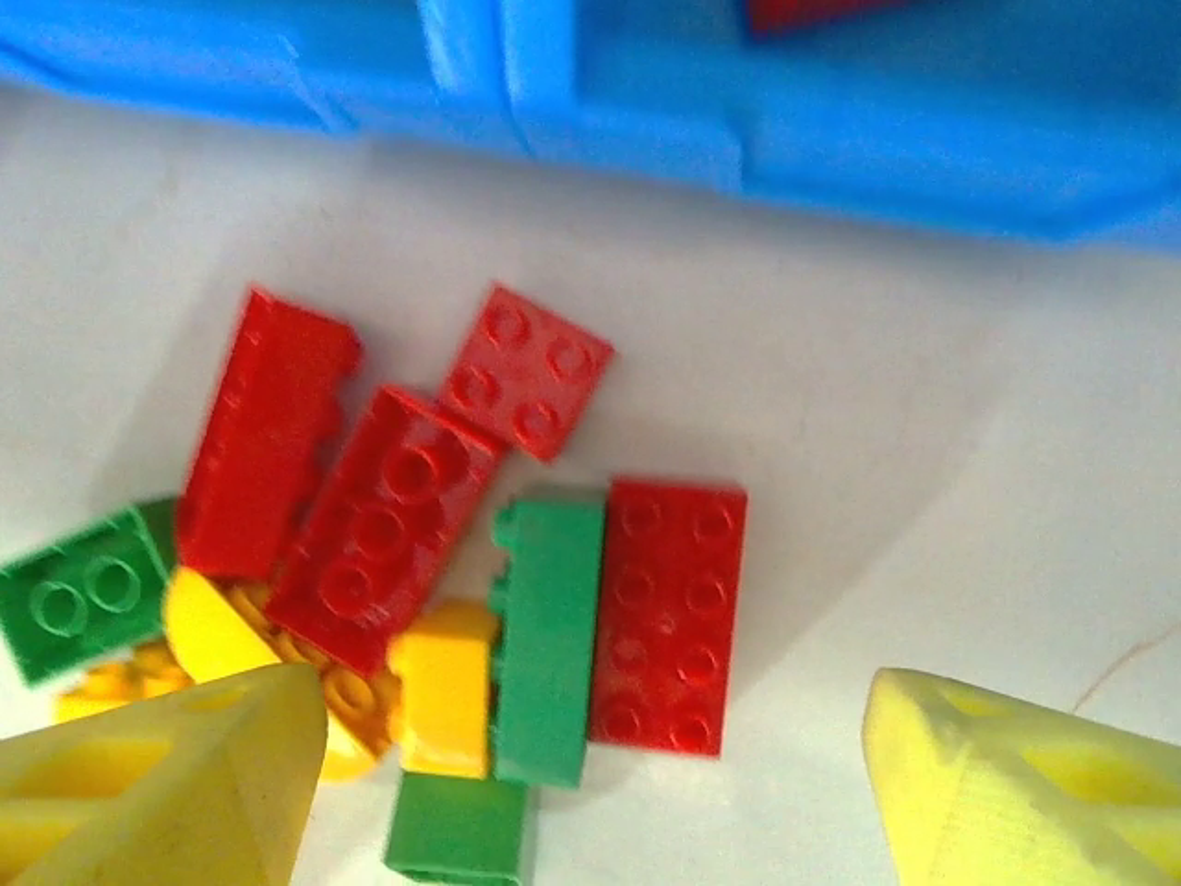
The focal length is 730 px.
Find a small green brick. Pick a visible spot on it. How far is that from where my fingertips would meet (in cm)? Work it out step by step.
Where the fingertips would meet: at (597, 702), depth ≈ 9.4 cm
Small green brick: at (464, 831), depth ≈ 16.7 cm
Ahead = object depth - fingertip depth = 16.7 - 9.4 = 7.3 cm
Right of the fingertips ≈ -3.0 cm
Down from the fingertips ≈ 5.7 cm
Total distance = √(ahead² + right² + down²) = √(7.3² + (-3.0)² + 5.7²) = 9.7 cm
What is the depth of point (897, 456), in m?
0.18
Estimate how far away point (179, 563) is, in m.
0.16
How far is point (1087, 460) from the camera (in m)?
0.17
